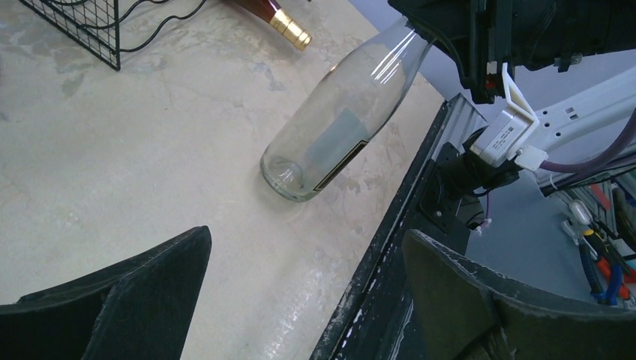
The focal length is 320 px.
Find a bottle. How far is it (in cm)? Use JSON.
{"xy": [349, 105], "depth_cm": 31.0}
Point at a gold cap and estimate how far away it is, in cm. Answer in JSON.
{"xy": [281, 22], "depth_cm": 48.2}
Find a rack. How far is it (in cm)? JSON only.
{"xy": [94, 18], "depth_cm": 37.5}
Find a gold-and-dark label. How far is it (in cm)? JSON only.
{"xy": [354, 151], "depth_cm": 34.0}
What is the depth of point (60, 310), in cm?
6.2
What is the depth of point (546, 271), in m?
0.625
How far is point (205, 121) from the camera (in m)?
0.395
